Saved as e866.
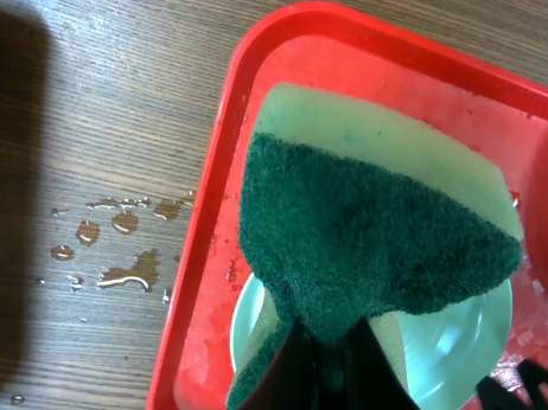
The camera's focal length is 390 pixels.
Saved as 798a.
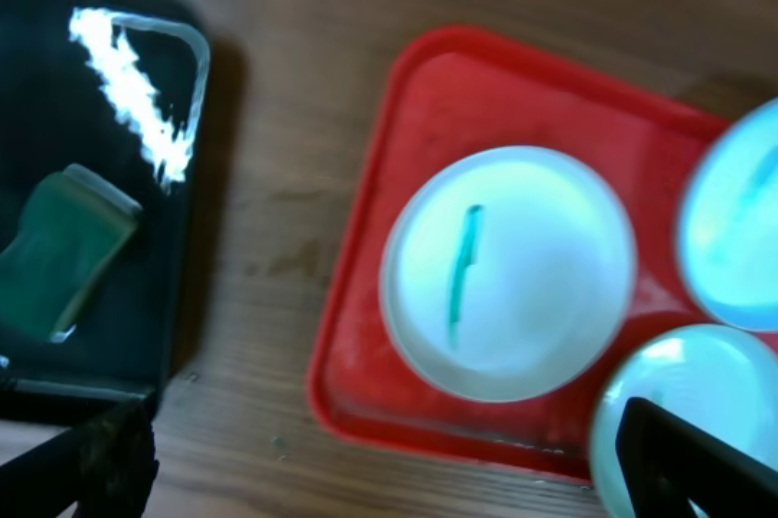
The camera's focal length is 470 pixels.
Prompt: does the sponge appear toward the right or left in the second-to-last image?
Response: right

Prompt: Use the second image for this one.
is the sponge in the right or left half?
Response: left

